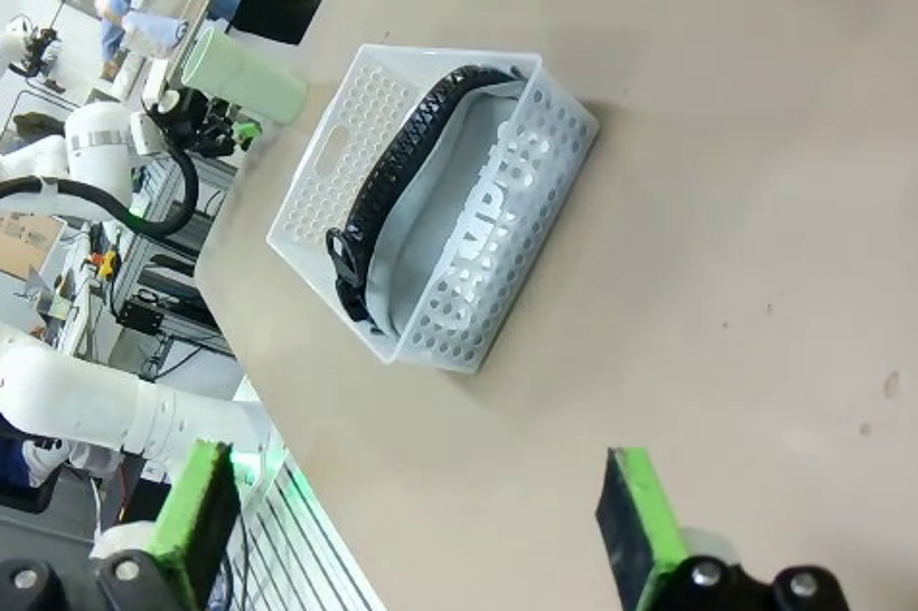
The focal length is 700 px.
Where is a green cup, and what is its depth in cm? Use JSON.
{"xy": [230, 72], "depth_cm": 89.2}
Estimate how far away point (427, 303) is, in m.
0.424
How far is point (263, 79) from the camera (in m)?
0.923
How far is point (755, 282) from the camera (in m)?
0.315
